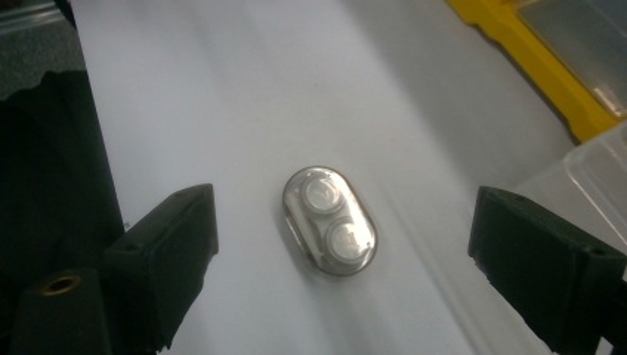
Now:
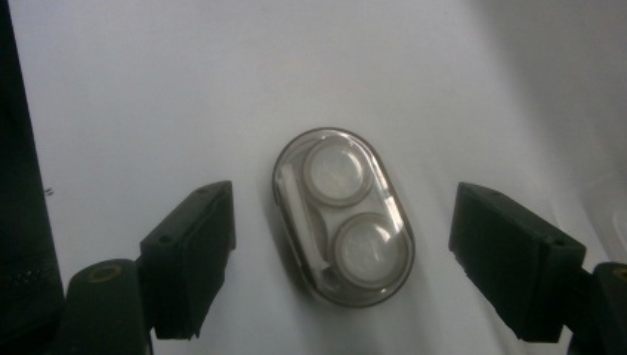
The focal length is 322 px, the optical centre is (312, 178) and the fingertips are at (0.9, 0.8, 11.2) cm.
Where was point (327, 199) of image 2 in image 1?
[318, 211]
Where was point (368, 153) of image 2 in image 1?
[342, 180]
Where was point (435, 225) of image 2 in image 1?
[392, 226]
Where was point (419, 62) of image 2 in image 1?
[370, 123]
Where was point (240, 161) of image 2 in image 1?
[258, 195]
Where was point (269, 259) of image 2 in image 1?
[282, 258]
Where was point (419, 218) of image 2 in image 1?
[380, 221]
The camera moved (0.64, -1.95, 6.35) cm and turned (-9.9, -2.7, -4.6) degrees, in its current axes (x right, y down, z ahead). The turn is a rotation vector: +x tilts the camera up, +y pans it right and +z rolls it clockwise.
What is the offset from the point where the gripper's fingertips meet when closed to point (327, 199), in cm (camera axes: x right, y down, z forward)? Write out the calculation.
Same point in image 1: (318, 211)
Lens distortion: small
Without the rotation = (318, 211) rotated by (9.9, 2.7, 4.6) degrees = (333, 156)
Parallax in y = 156 - 199 = -43 px
Pixels from centre = 156 - 178 = -22 px
Depth = (focal length * move down - pixels from centre * move ahead) / parallax = (322 * (-1.95) - (-22) * 6.35) / (-43) = (-627.9 - (-139.7)) / (-43) = -488.2 / (-43) = 11.4 cm
Right of the camera = (x - centre x) * depth / focal length = (327 - 312) * 11.4 / 322 = 0.5 cm
Down from the camera = (y - centre y) * depth / focal length = (199 - 178) * 11.4 / 322 = 0.7 cm
From the fingertips = (right, down, depth) - fingertips = (0.5, 0.7, 11.4) - (0.9, 0.8, 11.2) = (-0.4, -0.1, 0.2) cm
Between the fingers? yes
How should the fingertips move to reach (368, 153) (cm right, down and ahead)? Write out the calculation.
Same point in image 1: (342, 180)
Lens distortion: small
Without the rotation = (342, 180) rotated by (9.9, 2.7, 4.6) degrees = (360, 127)
Parallax in y = 127 - 153 = -26 px
Pixels from centre = 127 - 178 = -51 px
Depth = (focal length * move down - pixels from centre * move ahead) / parallax = (322 * (-1.95) - (-51) * 6.35) / (-26) = (-627.9 - (-323.85)) / (-26) = -304.05 / (-26) = 11.7 cm
Right of the camera = (x - centre x) * depth / focal length = (368 - 312) * 11.7 / 322 = 2.0 cm
Down from the camera = (y - centre y) * depth / focal length = (153 - 178) * 11.7 / 322 = -0.9 cm
From the fingertips = (right, down, depth) - fingertips = (2.0, -0.9, 11.7) - (0.9, 0.8, 11.2) = (1.1, -1.7, 0.5) cm
Between the fingers? maybe
